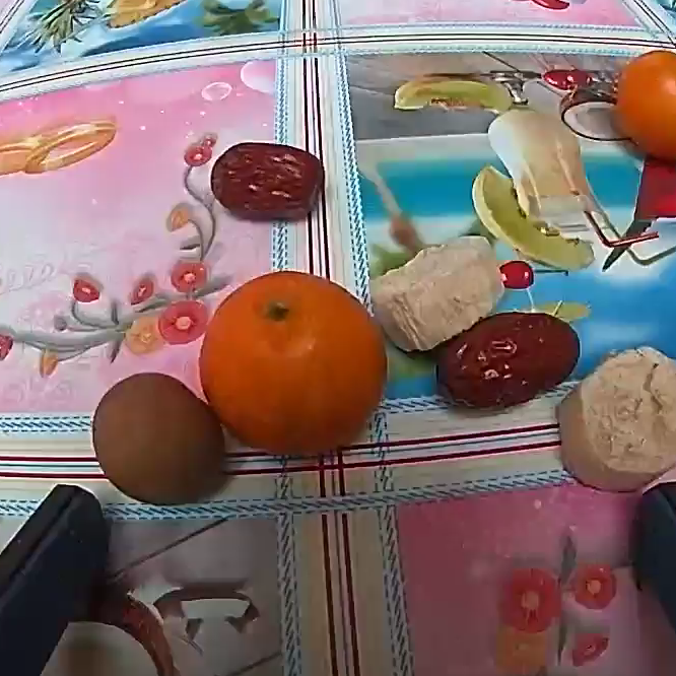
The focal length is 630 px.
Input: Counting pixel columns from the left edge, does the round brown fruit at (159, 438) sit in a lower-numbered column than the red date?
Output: yes
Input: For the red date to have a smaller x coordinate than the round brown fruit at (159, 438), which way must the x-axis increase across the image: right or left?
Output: left
